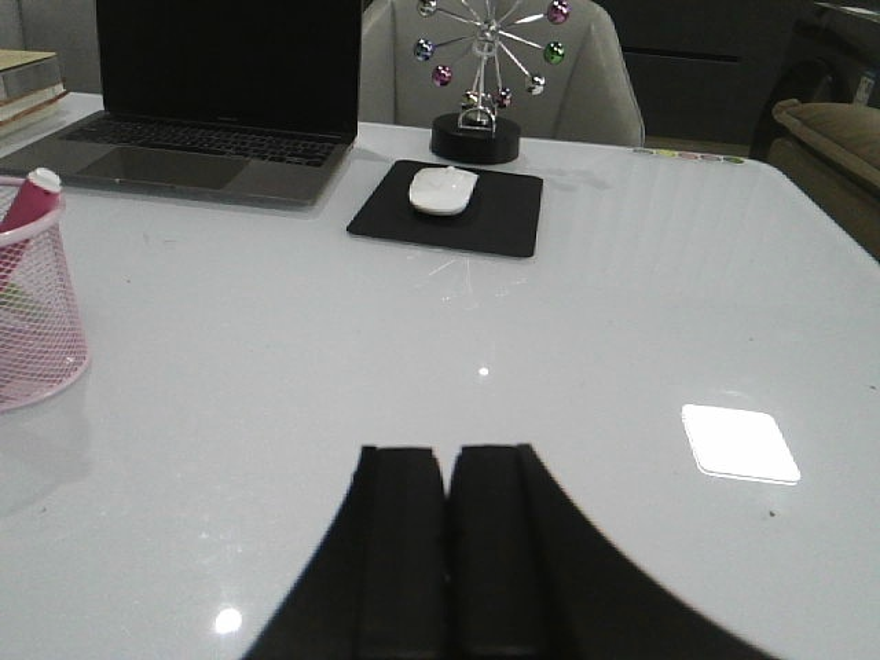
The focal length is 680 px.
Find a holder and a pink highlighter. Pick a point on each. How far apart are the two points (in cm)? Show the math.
Holder: at (40, 319), depth ≈ 35.6 cm
Pink highlighter: at (32, 201), depth ≈ 33.7 cm
Gap in the image plane ≈ 5.9 cm
Depth gap = 35.6 − 33.7 = 1.9 cm
Straight-line distance = √(gap in the image plane² + depth gap²) = √(5.9² + 1.9²) = 6.2 cm
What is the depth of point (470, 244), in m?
0.578
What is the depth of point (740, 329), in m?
0.492
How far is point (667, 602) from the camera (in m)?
0.074
